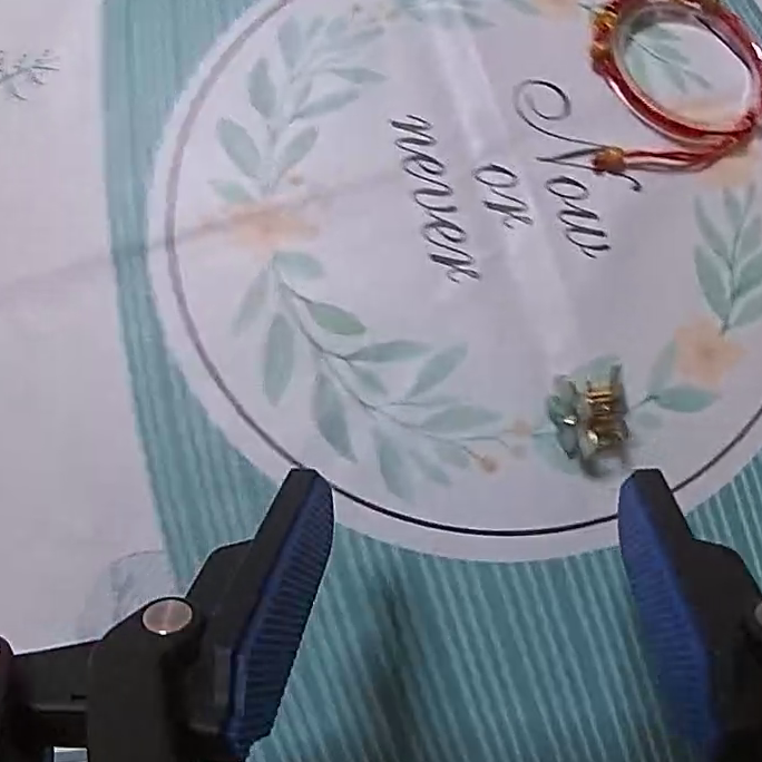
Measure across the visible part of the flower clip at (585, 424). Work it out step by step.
Physical span ≈ 1.8 cm
Edges: (555, 431), (626, 417)
Span in the image = √((626 − 555)² + (431 − 417)²) = 72 px
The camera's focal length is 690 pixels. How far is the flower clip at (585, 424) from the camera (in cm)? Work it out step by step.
Depth = focal length × physical span ÷ span in the image = 690 × 1.8 ÷ 72 = 17.2 cm
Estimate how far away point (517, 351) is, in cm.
17.6
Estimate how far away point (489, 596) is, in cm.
15.7
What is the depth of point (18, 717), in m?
0.06
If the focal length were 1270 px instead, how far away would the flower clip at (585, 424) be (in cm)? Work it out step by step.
Depth = focal length × physical span ÷ span in the image = 1270 × 1.8 ÷ 72 = 31.8 cm
